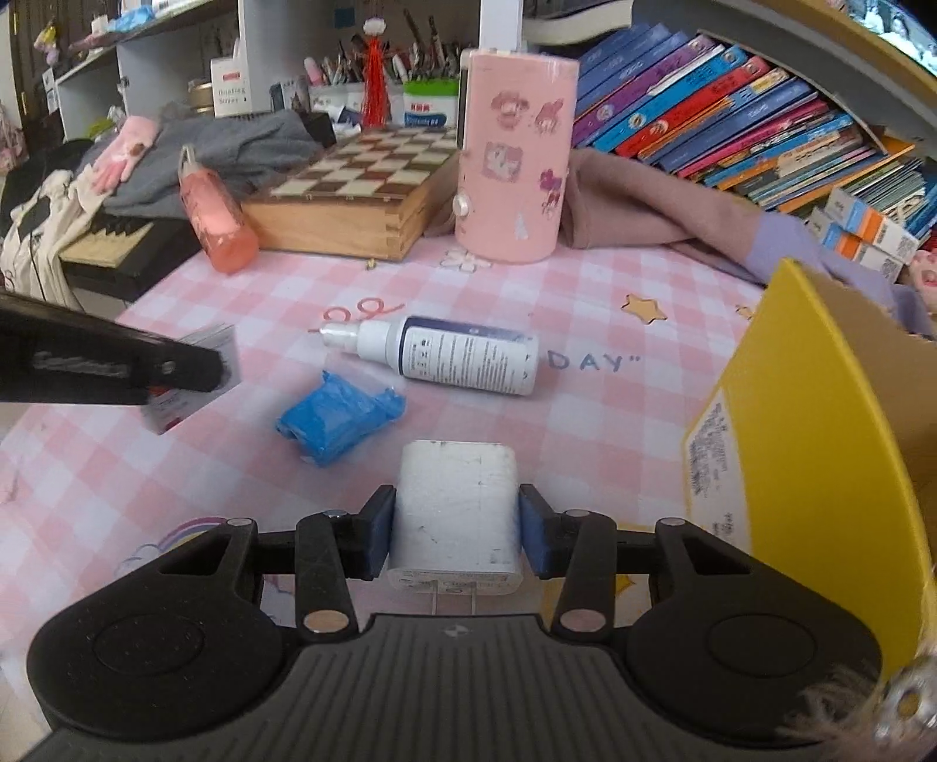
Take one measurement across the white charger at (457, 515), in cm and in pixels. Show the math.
Real size ≈ 4.8 cm
Endpoints: (453, 594), (462, 441)
Size in the image = √((462 − 453)² + (594 − 441)²) = 153 px
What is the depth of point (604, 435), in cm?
21.7
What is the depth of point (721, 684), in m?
0.04
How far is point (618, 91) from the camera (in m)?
0.40
